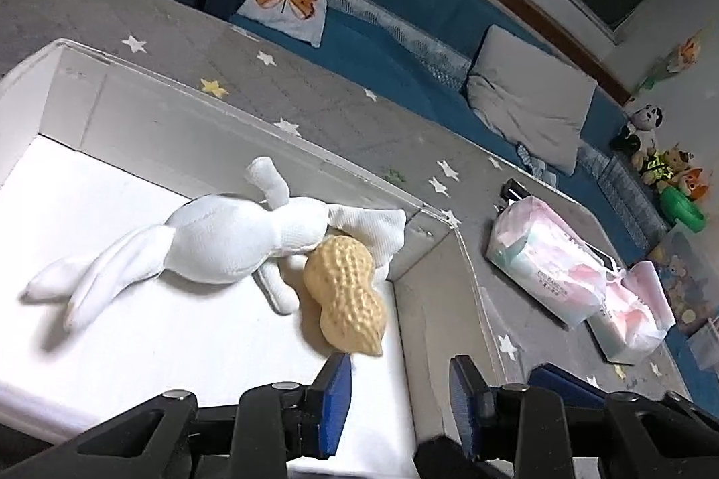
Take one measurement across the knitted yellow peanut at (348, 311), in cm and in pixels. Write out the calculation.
Real span ≈ 6.7 cm
Edges: (330, 238), (359, 352)
Span in pixels = √((359 − 330)² + (352 − 238)²) = 118 px
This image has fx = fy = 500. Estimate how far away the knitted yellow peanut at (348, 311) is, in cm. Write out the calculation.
Depth = focal length × real span / span in pixels = 500 × 6.7 / 118 = 28.4 cm
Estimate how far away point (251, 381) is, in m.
0.239
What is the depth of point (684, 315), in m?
1.741
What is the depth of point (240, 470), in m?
0.069
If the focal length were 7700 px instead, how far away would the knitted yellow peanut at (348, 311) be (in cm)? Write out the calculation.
Depth = focal length × real span / span in pixels = 7700 × 6.7 / 118 = 437.2 cm
